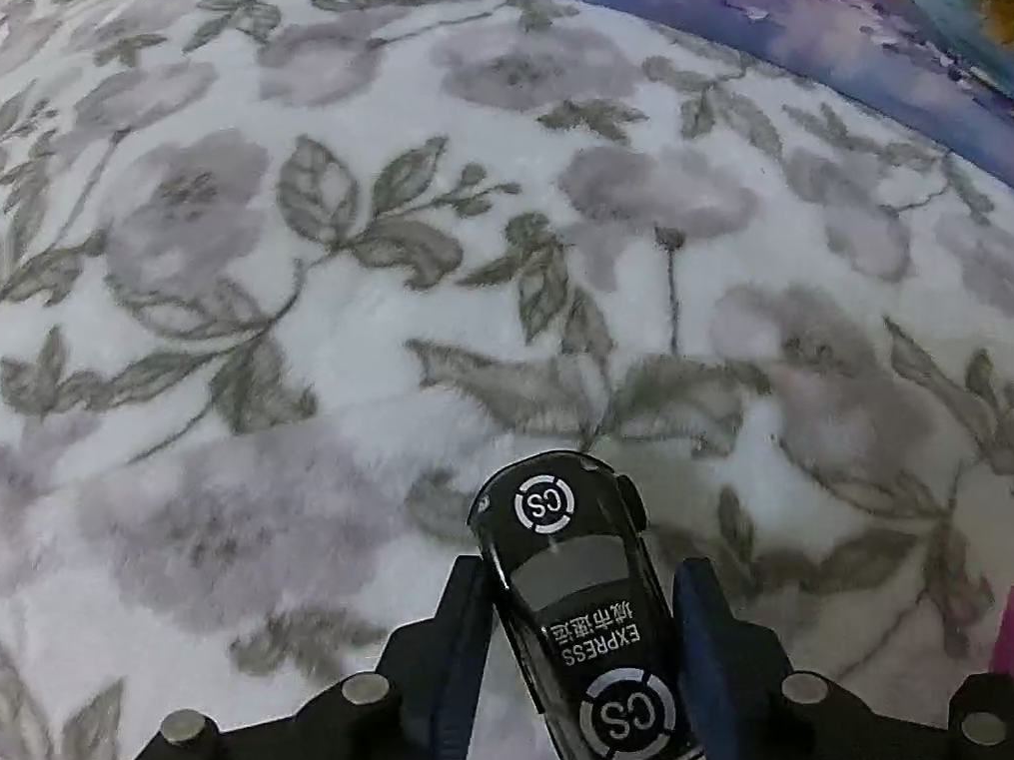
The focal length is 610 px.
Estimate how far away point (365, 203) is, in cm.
17.0
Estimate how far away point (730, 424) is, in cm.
15.8
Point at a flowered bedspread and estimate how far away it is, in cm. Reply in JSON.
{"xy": [182, 274], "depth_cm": 15.2}
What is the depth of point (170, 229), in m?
0.156
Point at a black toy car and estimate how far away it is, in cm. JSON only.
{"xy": [587, 621], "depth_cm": 10.5}
